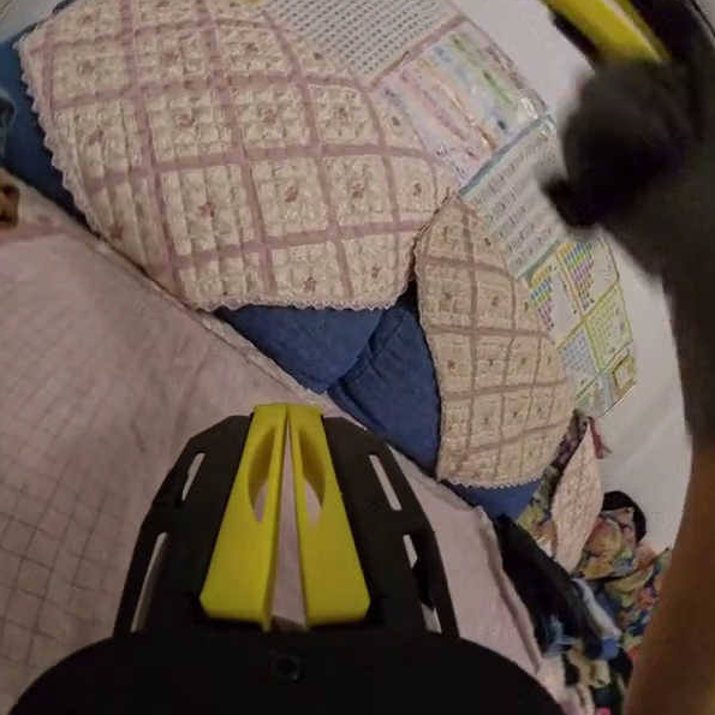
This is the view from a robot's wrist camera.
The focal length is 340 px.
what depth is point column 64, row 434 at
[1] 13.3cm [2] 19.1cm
2
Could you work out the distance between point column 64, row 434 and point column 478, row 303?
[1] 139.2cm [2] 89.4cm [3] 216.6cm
2
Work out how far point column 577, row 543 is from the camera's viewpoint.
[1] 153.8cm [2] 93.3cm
1
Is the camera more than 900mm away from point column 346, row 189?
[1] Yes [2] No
2
